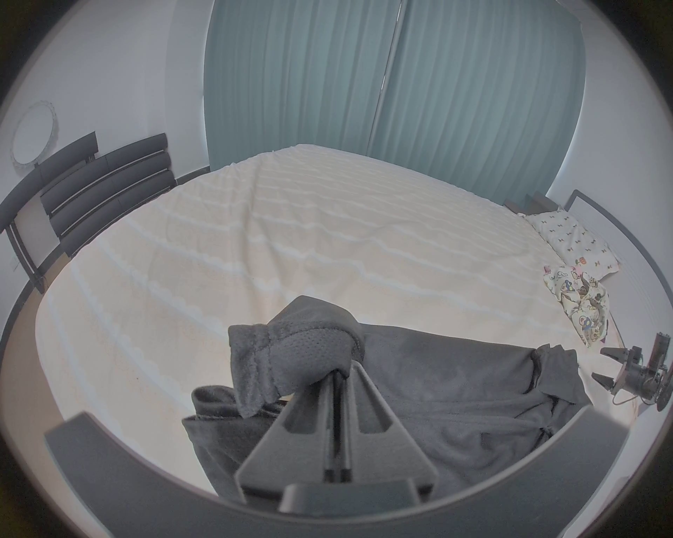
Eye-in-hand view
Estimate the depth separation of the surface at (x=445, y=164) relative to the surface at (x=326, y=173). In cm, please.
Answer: 57
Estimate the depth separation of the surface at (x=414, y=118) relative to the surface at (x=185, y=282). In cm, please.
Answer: 81
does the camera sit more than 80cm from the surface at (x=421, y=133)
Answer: Yes
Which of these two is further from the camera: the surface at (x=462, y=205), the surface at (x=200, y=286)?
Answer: surface at (x=462, y=205)
